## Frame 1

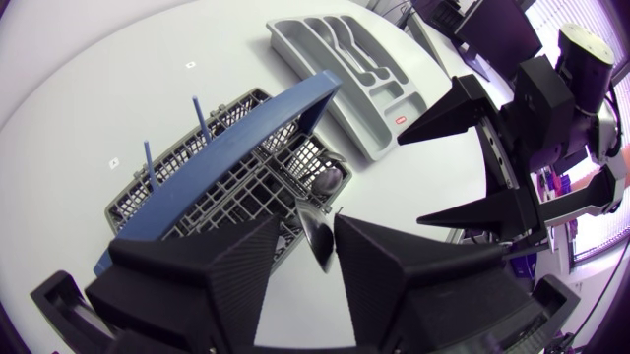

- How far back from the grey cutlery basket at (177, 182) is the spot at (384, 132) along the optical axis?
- From the viewpoint, the spot at (384, 132) is farther than the grey cutlery basket at (177, 182) by approximately 12.9 inches.
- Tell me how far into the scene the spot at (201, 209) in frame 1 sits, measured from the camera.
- The distance between the lens and the spot at (201, 209) in frame 1 is 6.8 inches.
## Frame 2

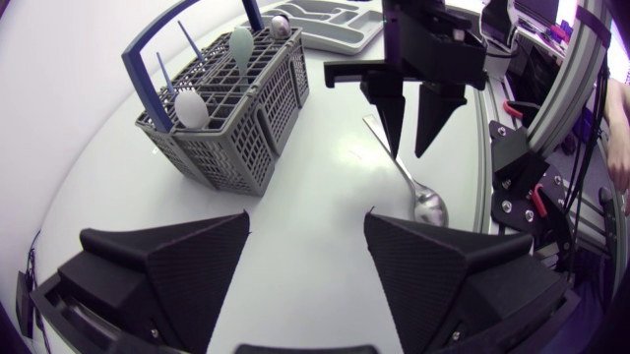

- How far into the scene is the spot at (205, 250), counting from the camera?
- The photo places the spot at (205, 250) at a depth of 2.6 inches.
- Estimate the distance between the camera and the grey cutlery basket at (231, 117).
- The camera is separated from the grey cutlery basket at (231, 117) by 7.0 inches.
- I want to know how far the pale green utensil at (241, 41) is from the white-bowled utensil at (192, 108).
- The white-bowled utensil at (192, 108) lies at a distance from the pale green utensil at (241, 41) of about 3.4 inches.
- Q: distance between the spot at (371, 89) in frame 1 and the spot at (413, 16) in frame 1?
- Straight-line distance, the spot at (371, 89) in frame 1 to the spot at (413, 16) in frame 1: 39.8 inches.
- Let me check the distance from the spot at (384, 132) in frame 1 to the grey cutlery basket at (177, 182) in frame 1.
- The distance separating the spot at (384, 132) in frame 1 and the grey cutlery basket at (177, 182) in frame 1 is roughly 15.6 inches.
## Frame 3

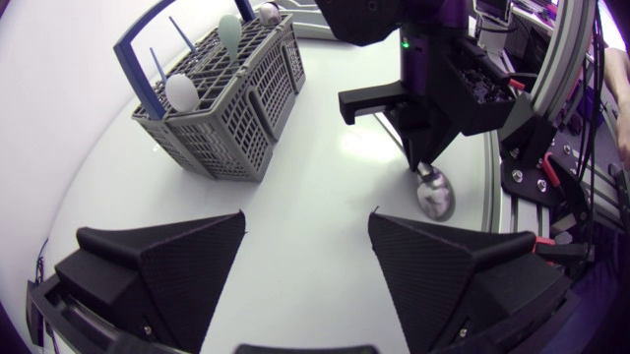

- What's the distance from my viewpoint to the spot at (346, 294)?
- Seen from the camera, the spot at (346, 294) lies at a depth of 6.8 inches.
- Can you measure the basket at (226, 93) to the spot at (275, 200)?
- The actual distance between the basket at (226, 93) and the spot at (275, 200) is close to 5.0 inches.
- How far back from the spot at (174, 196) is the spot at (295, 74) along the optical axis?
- Behind the spot at (174, 196), at a greater camera distance, sits the spot at (295, 74), by 1.6 inches.
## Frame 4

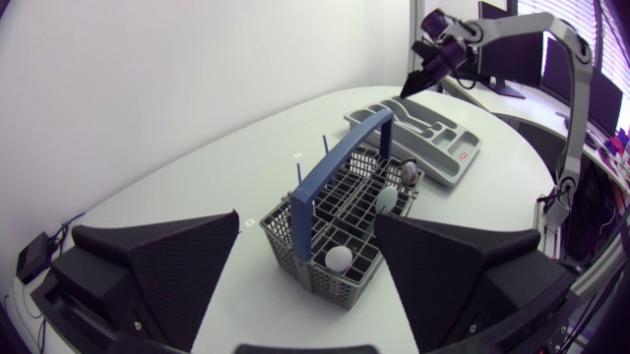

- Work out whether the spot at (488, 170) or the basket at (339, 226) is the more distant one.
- Comparing the basket at (339, 226) and the spot at (488, 170), the more distant object is the spot at (488, 170).
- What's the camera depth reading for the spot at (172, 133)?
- The spot at (172, 133) lies at roughly 23.3 inches from the camera.
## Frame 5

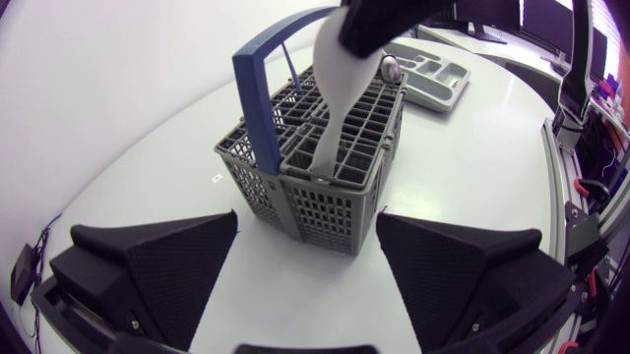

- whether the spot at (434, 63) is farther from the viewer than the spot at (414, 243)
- yep
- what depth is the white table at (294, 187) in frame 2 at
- The white table at (294, 187) in frame 2 appears at a camera distance of 10.6 inches.
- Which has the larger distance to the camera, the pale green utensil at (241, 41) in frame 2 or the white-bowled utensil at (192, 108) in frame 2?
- Of the pale green utensil at (241, 41) in frame 2 and the white-bowled utensil at (192, 108) in frame 2, the more distant from the viewpoint is the pale green utensil.
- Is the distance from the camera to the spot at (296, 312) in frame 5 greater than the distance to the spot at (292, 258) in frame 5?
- nope
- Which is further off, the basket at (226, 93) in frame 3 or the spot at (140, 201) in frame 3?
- Between the basket at (226, 93) in frame 3 and the spot at (140, 201) in frame 3, the object deeper in the scene is the spot at (140, 201) in frame 3.
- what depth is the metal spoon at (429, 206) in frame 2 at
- The distance between the lens and the metal spoon at (429, 206) in frame 2 is 8.9 inches.
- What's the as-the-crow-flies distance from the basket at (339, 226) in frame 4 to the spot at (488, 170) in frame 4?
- The distance from the basket at (339, 226) in frame 4 to the spot at (488, 170) in frame 4 is 19.9 inches.
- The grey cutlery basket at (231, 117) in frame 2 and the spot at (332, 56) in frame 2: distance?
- The distance of the grey cutlery basket at (231, 117) in frame 2 from the spot at (332, 56) in frame 2 is about 13.6 inches.
